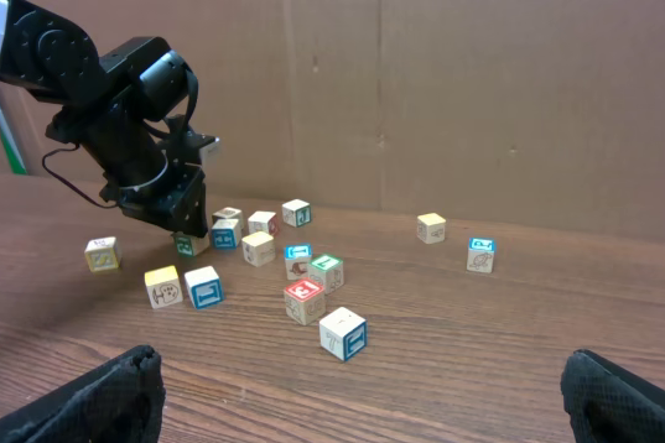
Does the pale cube at (305, 296) measure less than 20 mm from side to side? Answer in JSON.

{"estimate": false}

How wide is the blue-printed white cube at (343, 327) from the gripper's point of view, in mm? Answer in JSON.

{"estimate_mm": 45}

Let me check the distance from the cream cube at (161, 279) to the blue-printed white cube at (343, 327). Give it in mm. Answer in JSON.

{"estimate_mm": 212}

distance camera the pale cube at (305, 296)
Give it in mm. Answer in JSON.

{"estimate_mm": 392}

Is it the blue-printed white cube at (343, 327) or the cream cube at (161, 279) that's closer to the camera? Answer in JSON.

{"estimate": "blue-printed white cube"}

